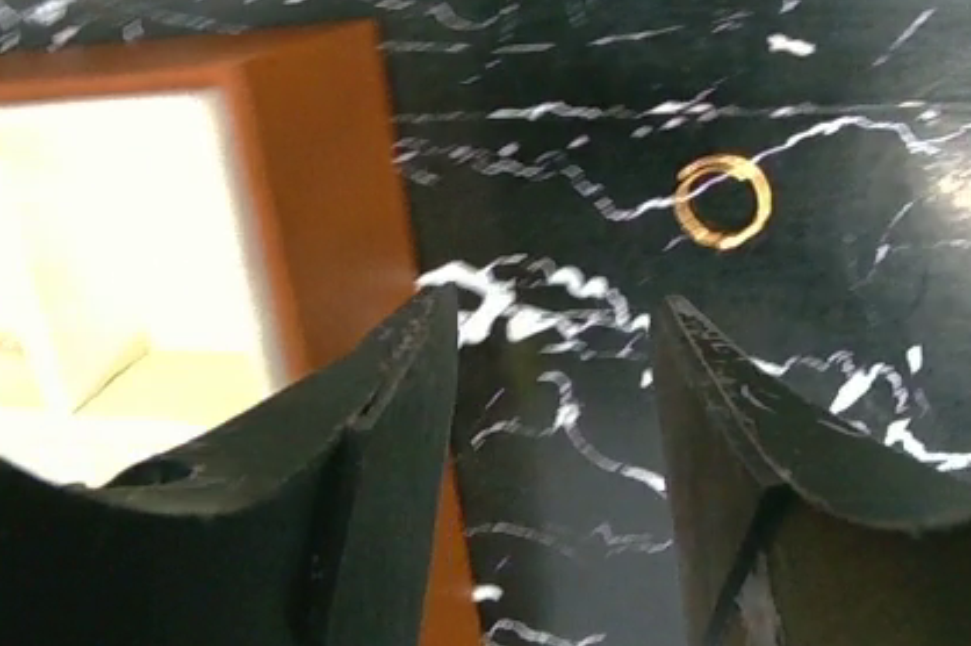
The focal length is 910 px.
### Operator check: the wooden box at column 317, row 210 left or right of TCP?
left

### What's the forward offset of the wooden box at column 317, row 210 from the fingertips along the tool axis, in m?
0.036

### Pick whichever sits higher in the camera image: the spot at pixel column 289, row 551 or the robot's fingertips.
the robot's fingertips

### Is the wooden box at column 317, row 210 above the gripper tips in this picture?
yes

